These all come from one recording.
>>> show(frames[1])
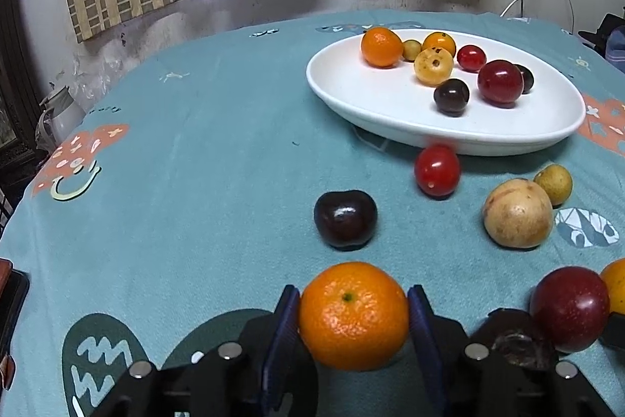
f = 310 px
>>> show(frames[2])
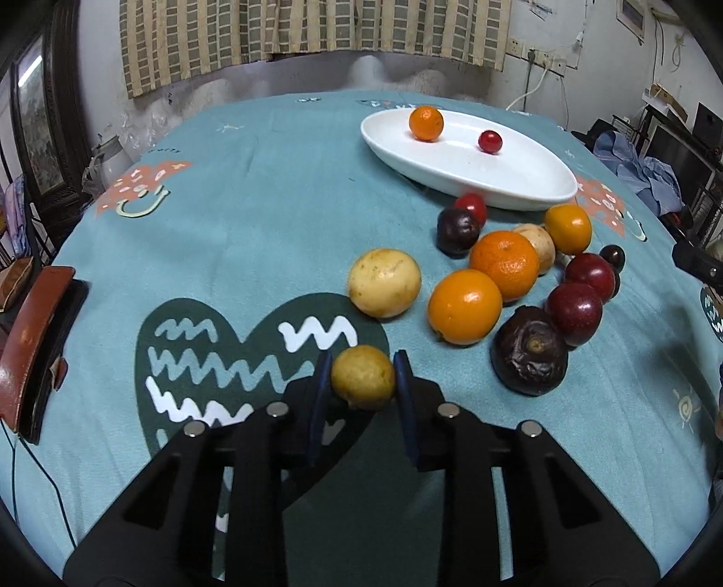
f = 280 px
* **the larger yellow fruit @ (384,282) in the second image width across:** 3.6 centimetres
